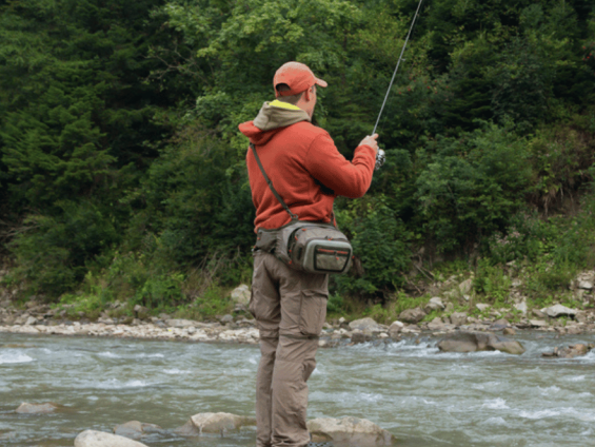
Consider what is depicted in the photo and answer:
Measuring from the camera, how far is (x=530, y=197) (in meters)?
16.7

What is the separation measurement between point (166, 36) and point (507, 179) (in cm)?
1310

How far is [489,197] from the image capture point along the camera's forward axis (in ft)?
50.6

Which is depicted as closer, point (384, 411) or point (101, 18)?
point (384, 411)

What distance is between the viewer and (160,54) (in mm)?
23515

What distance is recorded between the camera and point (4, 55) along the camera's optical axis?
2328 centimetres

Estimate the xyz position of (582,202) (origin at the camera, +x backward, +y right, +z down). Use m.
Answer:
(-15.96, 6.41, -0.46)

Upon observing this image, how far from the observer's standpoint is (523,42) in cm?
1713

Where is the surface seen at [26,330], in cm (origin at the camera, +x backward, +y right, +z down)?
(-1622, -565, 225)

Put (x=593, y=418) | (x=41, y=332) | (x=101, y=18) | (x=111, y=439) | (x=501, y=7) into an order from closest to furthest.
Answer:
(x=111, y=439) < (x=593, y=418) < (x=41, y=332) < (x=501, y=7) < (x=101, y=18)

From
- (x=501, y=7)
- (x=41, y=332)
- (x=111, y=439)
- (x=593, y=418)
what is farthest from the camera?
(x=501, y=7)

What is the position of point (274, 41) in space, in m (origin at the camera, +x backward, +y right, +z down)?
(-16.09, -0.49, -3.95)

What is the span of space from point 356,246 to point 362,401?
8340 mm

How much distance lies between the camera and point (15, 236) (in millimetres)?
23198

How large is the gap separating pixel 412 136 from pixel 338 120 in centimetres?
247

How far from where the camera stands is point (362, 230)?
1579cm

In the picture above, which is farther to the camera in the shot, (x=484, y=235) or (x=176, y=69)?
(x=176, y=69)

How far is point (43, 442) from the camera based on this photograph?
18.5 feet

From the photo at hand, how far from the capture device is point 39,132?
2165 cm

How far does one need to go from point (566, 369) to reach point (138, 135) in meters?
18.3

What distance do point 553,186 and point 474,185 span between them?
2.28 meters

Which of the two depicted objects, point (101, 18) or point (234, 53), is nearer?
point (234, 53)

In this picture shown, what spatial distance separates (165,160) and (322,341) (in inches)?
375
